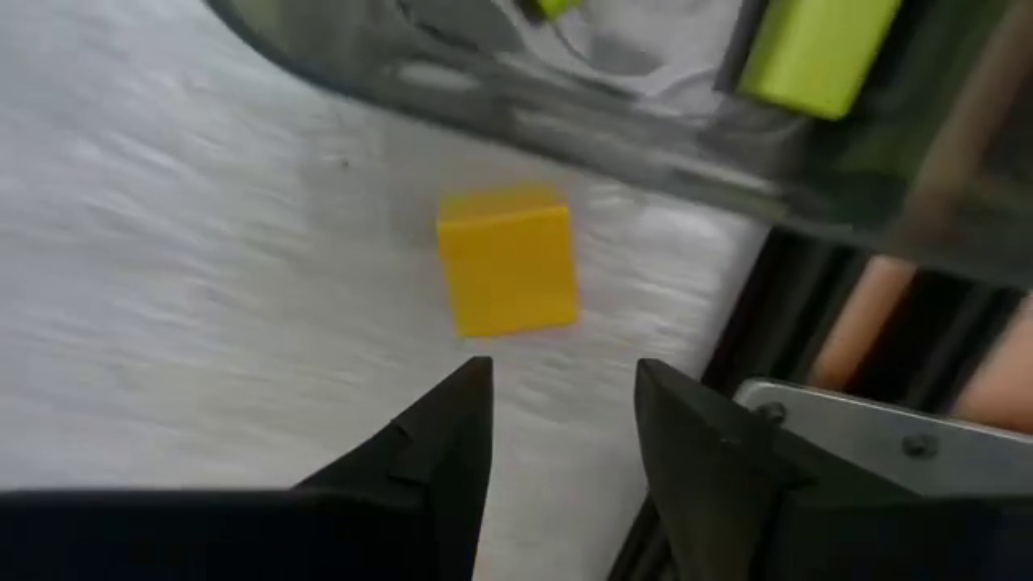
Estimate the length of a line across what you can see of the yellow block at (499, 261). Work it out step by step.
Real size ≈ 2.9 cm
Opposite edges: (447, 269), (569, 251)
Size in pixels = √((569 − 447)² + (269 − 251)²) = 123 px
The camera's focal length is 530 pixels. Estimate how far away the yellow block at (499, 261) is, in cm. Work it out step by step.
Distance = focal length × real size / size in pixels = 530 × 2.9 / 123 = 12.5 cm
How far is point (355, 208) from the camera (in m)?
0.145
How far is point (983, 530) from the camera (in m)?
0.036
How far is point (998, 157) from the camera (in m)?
0.140
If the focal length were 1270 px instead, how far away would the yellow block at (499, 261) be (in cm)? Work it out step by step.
Distance = focal length × real size / size in pixels = 1270 × 2.9 / 123 = 29.9 cm
